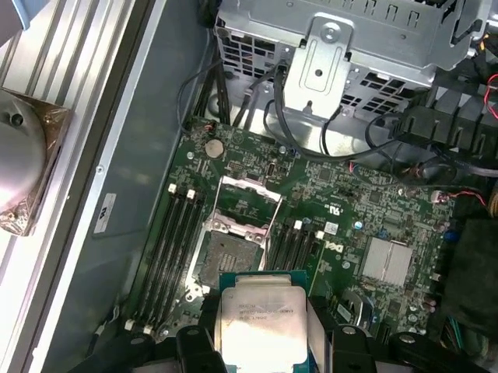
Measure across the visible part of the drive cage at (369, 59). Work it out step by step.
Actual size ≈ 21.4 cm
Edge pixels: (222, 59), (463, 59)
Size in pixels = 463 - 222 = 241 px
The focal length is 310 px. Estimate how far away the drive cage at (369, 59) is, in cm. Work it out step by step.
Distance = focal length × actual size / size in pixels = 310 × 21.4 / 241 = 27.5 cm
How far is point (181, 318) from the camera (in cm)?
32.2
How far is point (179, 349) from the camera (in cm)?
9.9
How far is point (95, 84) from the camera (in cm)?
37.1
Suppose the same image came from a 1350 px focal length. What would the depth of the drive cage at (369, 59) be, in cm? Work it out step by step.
Distance = focal length × actual size / size in pixels = 1350 × 21.4 / 241 = 119.9 cm
